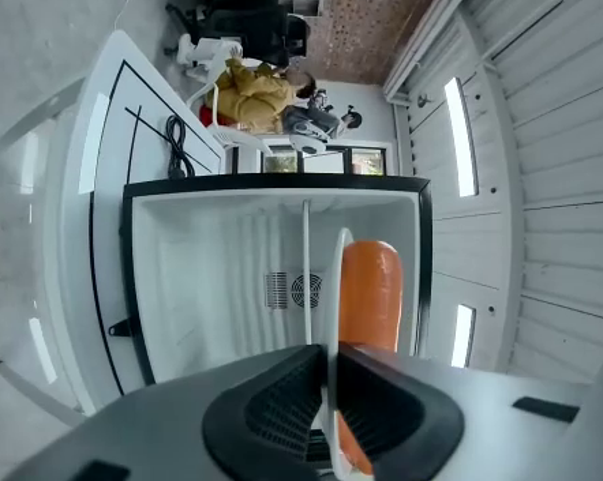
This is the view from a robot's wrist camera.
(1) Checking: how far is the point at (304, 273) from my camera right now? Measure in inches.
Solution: 11.9
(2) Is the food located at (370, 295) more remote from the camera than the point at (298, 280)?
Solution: no
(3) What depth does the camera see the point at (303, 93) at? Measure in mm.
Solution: 1557
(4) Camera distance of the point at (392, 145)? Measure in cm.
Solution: 311.3
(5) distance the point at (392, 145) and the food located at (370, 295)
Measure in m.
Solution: 3.736
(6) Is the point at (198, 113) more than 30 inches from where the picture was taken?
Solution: yes
